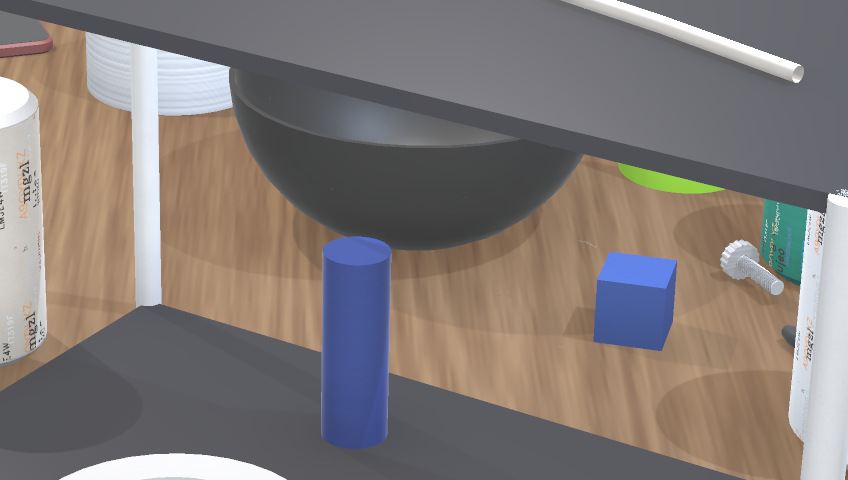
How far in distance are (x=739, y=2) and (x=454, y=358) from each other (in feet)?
1.355

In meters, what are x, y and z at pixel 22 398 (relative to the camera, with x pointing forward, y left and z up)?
(1.165, 0.177, -0.070)

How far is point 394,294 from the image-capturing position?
1.285m

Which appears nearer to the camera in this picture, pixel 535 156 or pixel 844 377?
pixel 844 377

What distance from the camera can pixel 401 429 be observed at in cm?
114.8

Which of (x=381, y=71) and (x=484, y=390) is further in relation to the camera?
(x=484, y=390)

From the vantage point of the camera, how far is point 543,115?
2.460ft

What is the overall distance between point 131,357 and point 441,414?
149mm

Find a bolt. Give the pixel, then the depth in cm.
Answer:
[747,265], 129.7 cm

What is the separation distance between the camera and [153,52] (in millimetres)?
1202

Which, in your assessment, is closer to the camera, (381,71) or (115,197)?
(381,71)

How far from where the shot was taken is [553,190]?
51.73 inches

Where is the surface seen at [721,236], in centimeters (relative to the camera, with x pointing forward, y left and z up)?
(135.7, -15.3, 0.2)

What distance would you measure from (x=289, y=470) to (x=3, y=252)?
0.565 ft

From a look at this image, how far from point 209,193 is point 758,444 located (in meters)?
0.367

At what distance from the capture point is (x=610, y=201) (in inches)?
54.87

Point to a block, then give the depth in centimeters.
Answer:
(635, 301), 122.9 centimeters

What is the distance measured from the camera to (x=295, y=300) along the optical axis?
1276 mm

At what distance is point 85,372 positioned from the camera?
1189 millimetres
